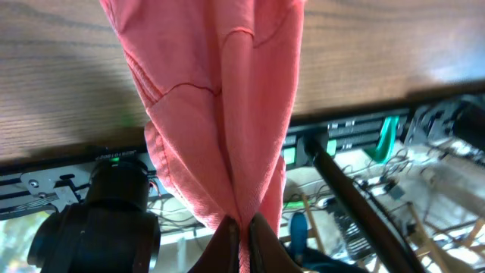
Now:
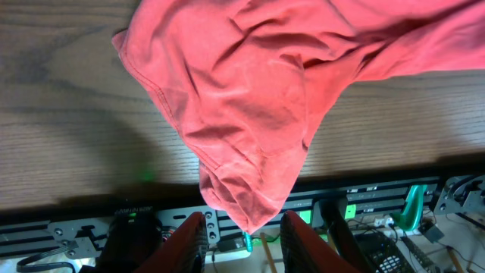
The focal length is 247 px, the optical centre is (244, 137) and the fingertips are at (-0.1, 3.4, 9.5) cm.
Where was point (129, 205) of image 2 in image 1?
[111, 151]
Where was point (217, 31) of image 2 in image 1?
out of view
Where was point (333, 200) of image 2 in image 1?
[315, 135]
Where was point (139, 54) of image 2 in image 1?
out of view
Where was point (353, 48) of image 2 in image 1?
out of view
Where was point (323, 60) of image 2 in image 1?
out of view
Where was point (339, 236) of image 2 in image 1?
[324, 165]
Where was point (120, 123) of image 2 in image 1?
[93, 59]
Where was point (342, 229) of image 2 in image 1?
[326, 159]
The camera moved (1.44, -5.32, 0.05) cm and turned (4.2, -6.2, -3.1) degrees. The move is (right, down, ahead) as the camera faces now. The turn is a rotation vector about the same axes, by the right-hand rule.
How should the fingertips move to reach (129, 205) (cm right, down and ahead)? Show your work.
In image 1: (111, 151)
Lens distortion: small
Without the rotation = (111, 151) rotated by (-4.2, 6.2, 3.1) degrees = (142, 162)
Disparity in y = 162 − 205 = -43 px
Pixels from centre = 162 − 137 = 25 px
Depth = (focal length × move down − pixels from centre × move ahead) ÷ disparity = (247 × (-5.32) − 25 × 0.05) ÷ (-43) = (-1314.04 − 1.25) ÷ (-43) = -1315.29 ÷ (-43) = 30.6 cm
Right of the camera ≈ -14.3 cm
Down from the camera ≈ 8.6 cm
Offset = (right, down, depth) − fingertips = (-14.3, 8.6, 30.6) − (-0.1, 3.4, 9.5) = (-14.2, 5.2, 21.1) cm
Between the fingers? no
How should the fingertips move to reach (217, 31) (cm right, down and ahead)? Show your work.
In image 1: out of view, so can't triangulate
Depth ≈ 22.1 cm
Right of the camera = (x − centre x) × depth ÷ focal length = (217 − 244) × 22.1 ÷ 247 = -2.4 cm
Down from the camera = (y − centre y) × depth ÷ focal length = (31 − 137) × 22.1 ÷ 247 = -9.5 cm
Offset = (right, down, depth) − fingertips = (-2.4, -9.5, 22.1) − (-0.1, 3.4, 9.5) = (-2.3, -12.9, 12.6) cm
Between the fingers? no
